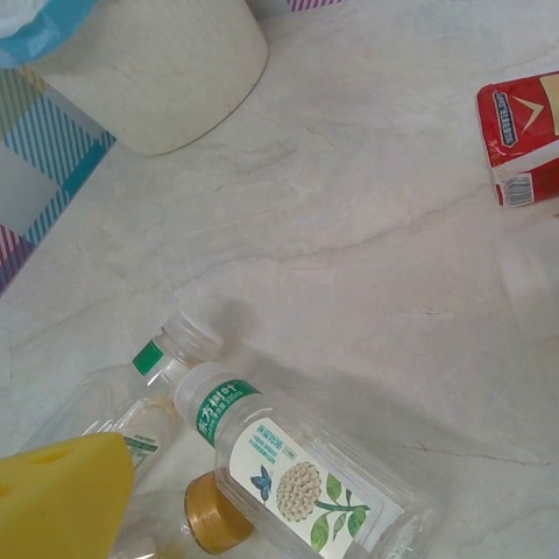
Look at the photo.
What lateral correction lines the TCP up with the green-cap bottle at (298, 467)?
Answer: Left by 1.0 in.
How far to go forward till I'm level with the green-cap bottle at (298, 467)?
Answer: 3.1 in.
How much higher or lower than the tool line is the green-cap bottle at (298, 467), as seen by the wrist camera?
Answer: Down by 3.6 in.
